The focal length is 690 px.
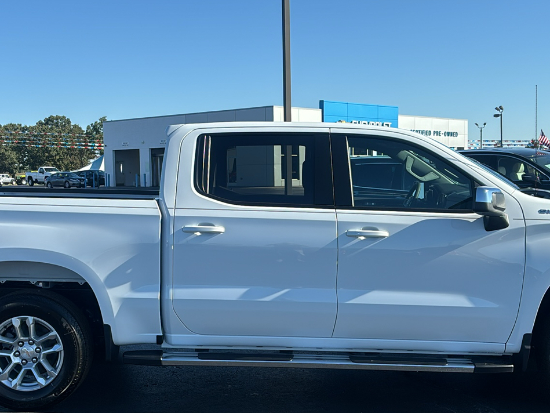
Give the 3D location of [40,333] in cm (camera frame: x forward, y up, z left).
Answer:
(492, -91, 168)

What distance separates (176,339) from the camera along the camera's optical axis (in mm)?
4738

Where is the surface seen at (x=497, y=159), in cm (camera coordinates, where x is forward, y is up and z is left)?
(1366, 92, -440)

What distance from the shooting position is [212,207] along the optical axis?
185 inches

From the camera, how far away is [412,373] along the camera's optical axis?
19.3 feet

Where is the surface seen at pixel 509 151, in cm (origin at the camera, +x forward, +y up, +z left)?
(1377, 109, -468)

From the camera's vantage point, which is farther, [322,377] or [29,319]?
[322,377]

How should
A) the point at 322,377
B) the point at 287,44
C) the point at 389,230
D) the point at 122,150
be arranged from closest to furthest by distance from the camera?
the point at 389,230 < the point at 322,377 < the point at 287,44 < the point at 122,150

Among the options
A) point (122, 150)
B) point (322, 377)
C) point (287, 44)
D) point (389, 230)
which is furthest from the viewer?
point (122, 150)

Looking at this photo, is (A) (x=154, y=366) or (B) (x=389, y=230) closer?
(B) (x=389, y=230)

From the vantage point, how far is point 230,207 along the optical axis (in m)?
4.69

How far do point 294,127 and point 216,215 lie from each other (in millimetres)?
868

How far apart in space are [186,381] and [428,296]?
220cm

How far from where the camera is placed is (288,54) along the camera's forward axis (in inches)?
432

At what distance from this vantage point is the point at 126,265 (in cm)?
468

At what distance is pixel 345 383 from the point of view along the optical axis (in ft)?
18.1

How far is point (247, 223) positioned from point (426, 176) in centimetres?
129

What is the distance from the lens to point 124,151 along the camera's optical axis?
187 feet

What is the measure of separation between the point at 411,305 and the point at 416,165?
3.26 feet

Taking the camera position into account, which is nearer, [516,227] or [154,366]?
[516,227]

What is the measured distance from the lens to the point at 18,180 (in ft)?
255

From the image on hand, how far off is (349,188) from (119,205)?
1577mm

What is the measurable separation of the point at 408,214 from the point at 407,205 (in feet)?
0.33
